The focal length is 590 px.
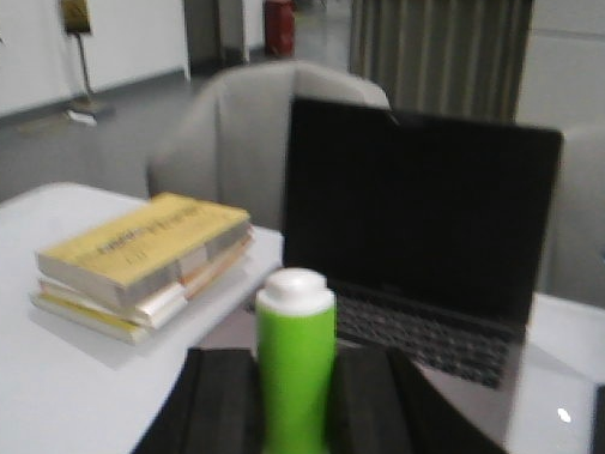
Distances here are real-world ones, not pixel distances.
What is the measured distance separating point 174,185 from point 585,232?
2.277 ft

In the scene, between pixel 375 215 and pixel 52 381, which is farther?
pixel 375 215

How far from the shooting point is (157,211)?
2.466ft

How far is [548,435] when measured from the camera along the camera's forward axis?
1.686 ft

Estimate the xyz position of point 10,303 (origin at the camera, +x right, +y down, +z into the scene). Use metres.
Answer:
(-0.336, 0.088, 0.673)

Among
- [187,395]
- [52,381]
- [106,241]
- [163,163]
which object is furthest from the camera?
[163,163]

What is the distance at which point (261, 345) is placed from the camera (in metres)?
0.110

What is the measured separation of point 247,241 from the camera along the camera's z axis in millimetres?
757

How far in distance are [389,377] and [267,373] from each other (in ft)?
0.074

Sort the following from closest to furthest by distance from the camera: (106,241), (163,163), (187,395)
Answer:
(187,395), (106,241), (163,163)

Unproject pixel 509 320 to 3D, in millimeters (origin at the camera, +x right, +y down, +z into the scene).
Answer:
(222, 100, 642)

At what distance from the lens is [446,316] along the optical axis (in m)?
0.658

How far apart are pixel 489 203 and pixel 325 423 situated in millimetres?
551

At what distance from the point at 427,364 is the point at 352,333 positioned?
8.4 centimetres

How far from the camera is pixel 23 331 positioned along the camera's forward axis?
62.6 centimetres

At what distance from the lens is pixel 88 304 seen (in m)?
0.627

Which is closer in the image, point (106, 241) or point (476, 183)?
point (476, 183)

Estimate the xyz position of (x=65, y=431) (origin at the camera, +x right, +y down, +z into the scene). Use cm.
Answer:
(-20.1, 17.4, 49.7)

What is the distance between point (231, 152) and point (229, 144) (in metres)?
0.017

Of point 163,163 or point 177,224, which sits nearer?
point 177,224

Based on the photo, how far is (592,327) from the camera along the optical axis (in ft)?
2.188

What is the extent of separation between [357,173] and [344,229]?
71 mm

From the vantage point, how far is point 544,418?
533 mm
